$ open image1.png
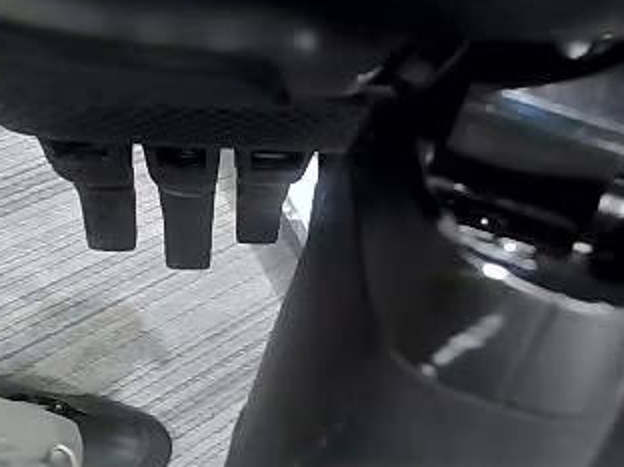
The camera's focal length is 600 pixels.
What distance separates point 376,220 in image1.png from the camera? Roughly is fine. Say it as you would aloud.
Three inches.
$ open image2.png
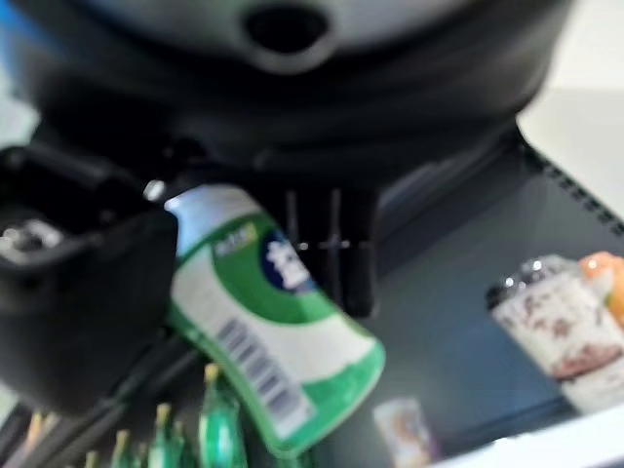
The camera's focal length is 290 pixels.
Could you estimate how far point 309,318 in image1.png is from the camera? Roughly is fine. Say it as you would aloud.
Three inches.
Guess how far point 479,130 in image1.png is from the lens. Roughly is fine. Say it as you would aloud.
Three inches.
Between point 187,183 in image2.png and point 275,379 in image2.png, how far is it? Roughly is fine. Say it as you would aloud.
Two inches.
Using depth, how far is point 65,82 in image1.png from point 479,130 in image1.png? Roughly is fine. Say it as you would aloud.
Two inches.
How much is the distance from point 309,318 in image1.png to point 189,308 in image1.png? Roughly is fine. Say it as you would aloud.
Twenty-three inches.
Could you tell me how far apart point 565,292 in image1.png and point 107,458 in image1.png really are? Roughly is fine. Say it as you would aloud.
Twenty inches.
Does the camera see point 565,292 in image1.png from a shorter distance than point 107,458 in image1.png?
Yes.
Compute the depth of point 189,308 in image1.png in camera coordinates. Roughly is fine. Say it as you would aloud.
Twenty-five inches.
